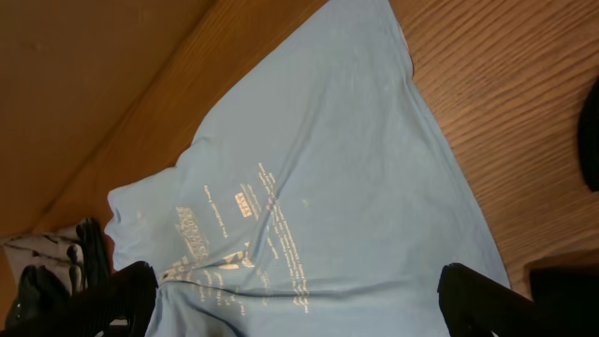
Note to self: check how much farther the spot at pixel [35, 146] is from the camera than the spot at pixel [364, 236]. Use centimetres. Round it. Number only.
18
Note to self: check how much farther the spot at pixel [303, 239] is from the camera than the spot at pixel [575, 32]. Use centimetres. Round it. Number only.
15
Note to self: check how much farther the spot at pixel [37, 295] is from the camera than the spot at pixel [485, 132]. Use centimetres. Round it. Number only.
26
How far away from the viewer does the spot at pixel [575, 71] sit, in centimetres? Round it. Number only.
29
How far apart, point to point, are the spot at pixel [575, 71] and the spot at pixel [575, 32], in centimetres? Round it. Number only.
4
